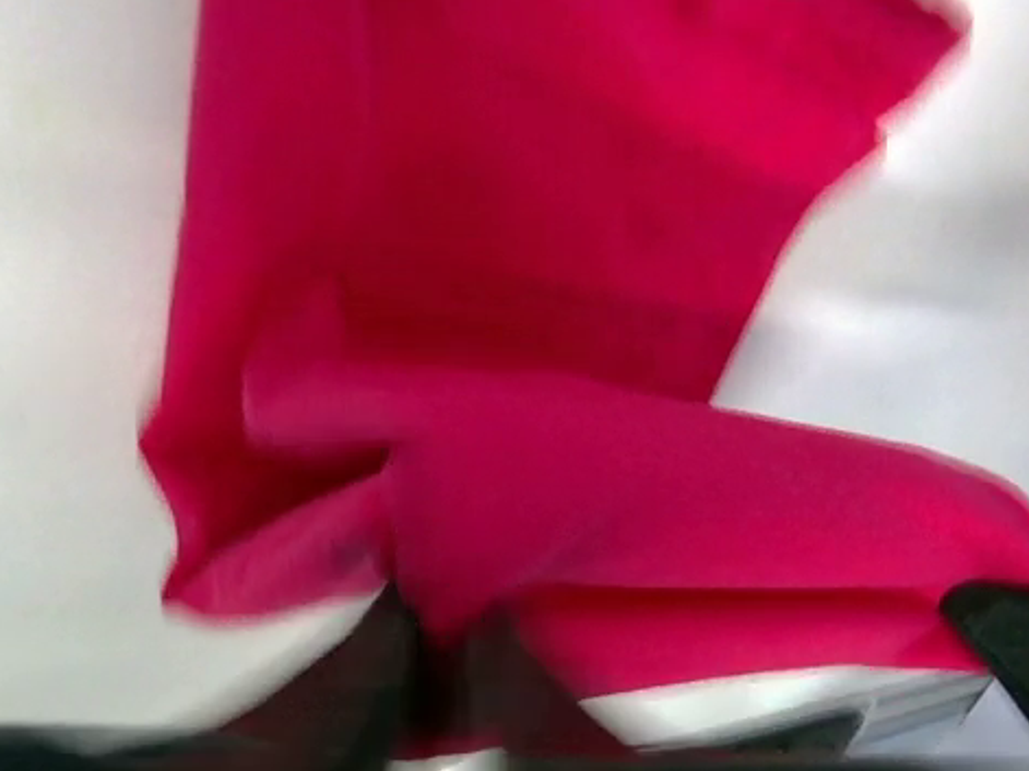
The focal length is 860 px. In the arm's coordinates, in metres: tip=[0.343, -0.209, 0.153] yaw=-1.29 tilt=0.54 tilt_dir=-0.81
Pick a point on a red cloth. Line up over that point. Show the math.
Red cloth: pixel (501, 193)
Where the gripper would land: (250, 307)
Gap right in the image ≈ 0.080 m
Gap up in the image ≈ 0.021 m
Image right, in the arm's axes = (cos(yaw), sin(yaw)) = (cos(-1.29), sin(-1.29)) = (0.277, -0.961)
Image up, in the arm's axes = (-sin(yaw), cos(yaw)) = (0.961, 0.277)
Move = gap right × image right + gap up × image up = 0.080 × (0.277, -0.961) + 0.021 × (0.961, 0.277) = (0.042, -0.071) m
Goal = tip + move = (0.343, -0.209) + (0.042, -0.071) = (0.385, -0.280) m
Length of the move = √(0.042² + (-0.071)²) = 0.082 m
Lined up before the move (within 0.02 m)? 0.082 ≥ 0.02, so no
